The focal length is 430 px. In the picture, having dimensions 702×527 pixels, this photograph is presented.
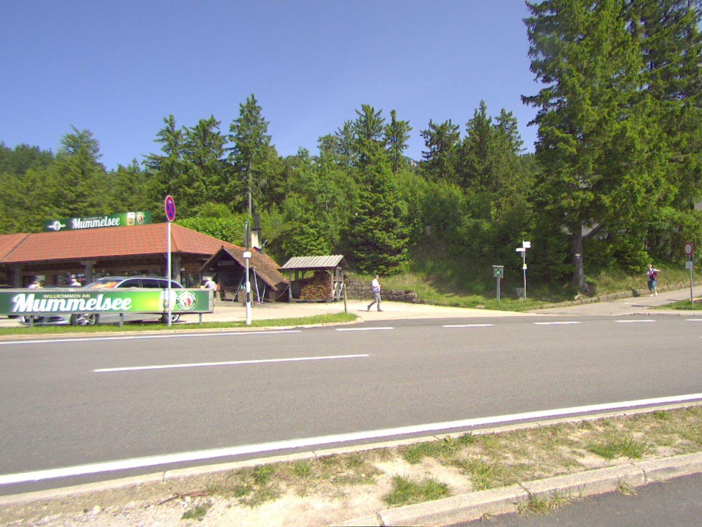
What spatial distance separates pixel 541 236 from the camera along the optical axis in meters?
27.4

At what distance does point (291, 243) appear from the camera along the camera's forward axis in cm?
3305

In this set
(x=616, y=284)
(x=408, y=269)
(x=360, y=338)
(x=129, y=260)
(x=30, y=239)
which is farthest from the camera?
(x=30, y=239)

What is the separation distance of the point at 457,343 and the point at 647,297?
1837cm

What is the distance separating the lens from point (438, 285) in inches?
1056

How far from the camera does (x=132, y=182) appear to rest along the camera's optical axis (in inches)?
2952

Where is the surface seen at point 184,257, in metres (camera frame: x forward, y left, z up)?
(30.02, 11.17, 0.37)

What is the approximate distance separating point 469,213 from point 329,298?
1334 centimetres

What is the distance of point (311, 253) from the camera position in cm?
2871

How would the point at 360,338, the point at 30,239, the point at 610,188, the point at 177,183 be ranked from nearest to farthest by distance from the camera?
the point at 360,338 → the point at 610,188 → the point at 30,239 → the point at 177,183

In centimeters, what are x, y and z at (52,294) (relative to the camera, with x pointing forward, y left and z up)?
(1044, 684, -70)

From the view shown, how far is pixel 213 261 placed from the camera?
30.0 m

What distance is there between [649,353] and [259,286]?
26.0 metres

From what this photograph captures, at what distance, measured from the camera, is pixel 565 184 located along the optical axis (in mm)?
21914

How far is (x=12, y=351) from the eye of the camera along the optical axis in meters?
7.43

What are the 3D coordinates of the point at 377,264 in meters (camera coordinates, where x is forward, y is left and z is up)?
(29.65, -1.85, -0.06)

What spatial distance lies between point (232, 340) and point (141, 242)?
974 inches

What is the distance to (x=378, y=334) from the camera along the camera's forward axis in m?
9.26

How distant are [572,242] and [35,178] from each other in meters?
68.4

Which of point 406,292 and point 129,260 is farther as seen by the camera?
point 129,260

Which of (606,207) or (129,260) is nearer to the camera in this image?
(606,207)

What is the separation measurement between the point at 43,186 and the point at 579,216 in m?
67.8
